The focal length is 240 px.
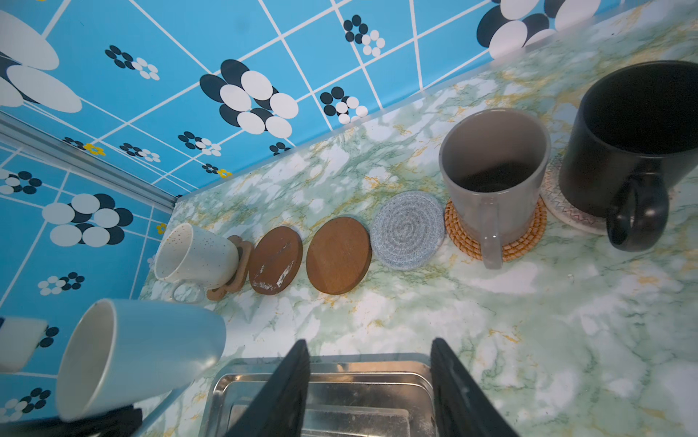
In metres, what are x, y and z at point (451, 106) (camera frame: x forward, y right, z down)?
(0.389, 0.132, -0.156)

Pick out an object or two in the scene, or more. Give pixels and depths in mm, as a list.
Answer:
- paw coaster (242, 265): 448 mm
- scuffed brown round coaster (275, 259): 410 mm
- black cup (642, 144): 227 mm
- bare grey woven coaster (408, 228): 327 mm
- bare brown disc (338, 255): 354 mm
- light blue cup (139, 351): 199 mm

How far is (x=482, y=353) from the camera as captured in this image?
242 mm

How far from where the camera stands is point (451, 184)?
197 millimetres

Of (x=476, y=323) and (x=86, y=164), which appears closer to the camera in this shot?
(x=476, y=323)

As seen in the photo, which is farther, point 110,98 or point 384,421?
point 110,98

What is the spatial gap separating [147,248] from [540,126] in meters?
0.92

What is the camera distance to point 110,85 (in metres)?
0.46

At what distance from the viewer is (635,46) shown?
0.981 ft

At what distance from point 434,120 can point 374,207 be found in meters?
0.16

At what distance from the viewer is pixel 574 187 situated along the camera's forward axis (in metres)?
0.23

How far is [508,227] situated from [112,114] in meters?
0.75

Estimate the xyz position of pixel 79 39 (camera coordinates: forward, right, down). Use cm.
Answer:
(39.3, -46.5, -25.7)

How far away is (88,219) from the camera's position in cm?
59.2

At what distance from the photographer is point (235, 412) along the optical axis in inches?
13.24

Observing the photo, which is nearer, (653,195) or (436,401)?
(436,401)

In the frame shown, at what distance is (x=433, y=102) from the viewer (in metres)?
0.41

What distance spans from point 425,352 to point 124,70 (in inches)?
25.48
